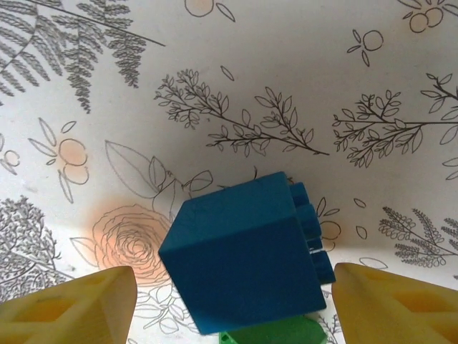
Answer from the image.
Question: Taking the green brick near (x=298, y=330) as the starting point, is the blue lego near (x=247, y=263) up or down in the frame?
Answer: Up

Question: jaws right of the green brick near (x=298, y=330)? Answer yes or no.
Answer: No

